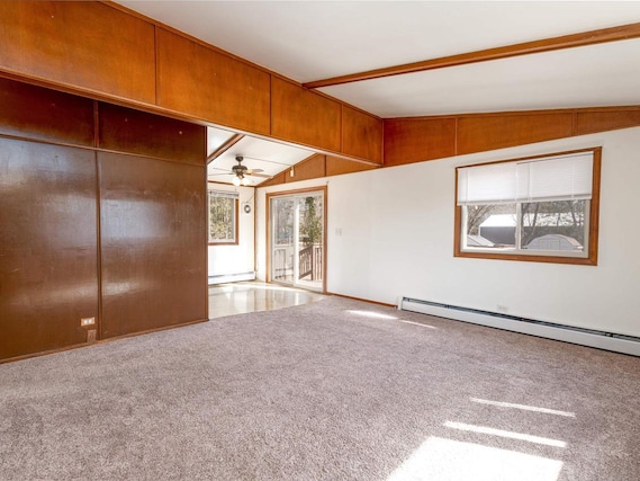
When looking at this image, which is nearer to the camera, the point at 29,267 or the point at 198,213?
the point at 29,267

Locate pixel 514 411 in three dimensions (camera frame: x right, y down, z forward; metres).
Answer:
(1.35, 1.20, 2.47)

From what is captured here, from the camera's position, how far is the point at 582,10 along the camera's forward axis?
2271 millimetres

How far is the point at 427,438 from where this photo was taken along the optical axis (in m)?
2.12

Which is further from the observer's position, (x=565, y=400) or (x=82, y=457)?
(x=565, y=400)

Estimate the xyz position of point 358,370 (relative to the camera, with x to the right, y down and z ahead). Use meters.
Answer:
(0.34, 1.16, 3.12)

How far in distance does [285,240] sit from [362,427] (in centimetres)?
612

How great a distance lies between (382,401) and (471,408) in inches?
24.4

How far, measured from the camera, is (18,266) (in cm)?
319

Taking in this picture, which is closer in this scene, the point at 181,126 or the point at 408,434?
the point at 408,434

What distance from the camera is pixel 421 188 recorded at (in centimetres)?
540

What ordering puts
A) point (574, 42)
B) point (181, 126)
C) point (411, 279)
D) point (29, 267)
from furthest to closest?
point (411, 279), point (181, 126), point (29, 267), point (574, 42)

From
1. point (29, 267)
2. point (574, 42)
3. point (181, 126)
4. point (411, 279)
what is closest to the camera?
point (574, 42)

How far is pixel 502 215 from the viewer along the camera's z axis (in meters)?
4.69

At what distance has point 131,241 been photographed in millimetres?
3940

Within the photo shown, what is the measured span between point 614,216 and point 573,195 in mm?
449

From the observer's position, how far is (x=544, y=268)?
14.1 ft

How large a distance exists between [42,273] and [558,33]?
16.1ft

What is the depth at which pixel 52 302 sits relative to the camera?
11.1ft

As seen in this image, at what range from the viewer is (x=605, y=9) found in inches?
88.2

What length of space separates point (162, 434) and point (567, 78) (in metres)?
4.37

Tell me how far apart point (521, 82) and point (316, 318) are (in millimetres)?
3676

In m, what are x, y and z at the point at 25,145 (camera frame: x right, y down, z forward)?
(-2.83, -0.90, 3.20)
